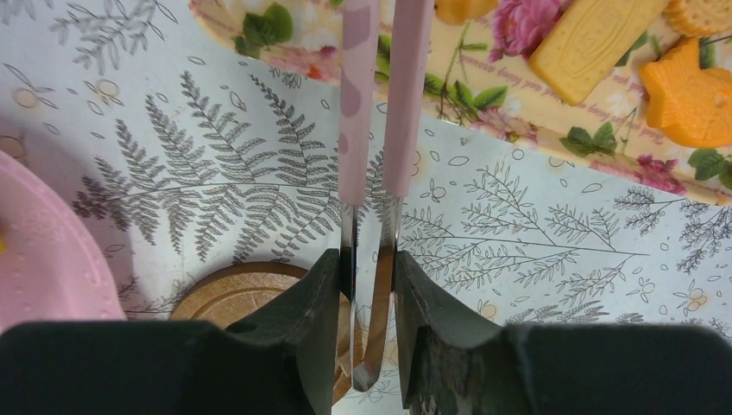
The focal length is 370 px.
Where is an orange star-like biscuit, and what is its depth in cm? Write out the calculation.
Pixel: (690, 90)
Edge pixels: (685, 39), (685, 145)
Size in the image = 145 - 39 = 106 px
True size ≈ 4.9 cm
Distance = focal length · true size / size in the image = 370 · 4.9 / 106 = 17.1 cm
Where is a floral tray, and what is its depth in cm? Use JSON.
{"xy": [486, 94], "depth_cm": 17.6}
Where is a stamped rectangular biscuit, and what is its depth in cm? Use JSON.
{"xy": [601, 25], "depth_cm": 16.0}
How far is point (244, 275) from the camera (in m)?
0.19
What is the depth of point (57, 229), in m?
0.17
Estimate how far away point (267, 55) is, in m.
0.15
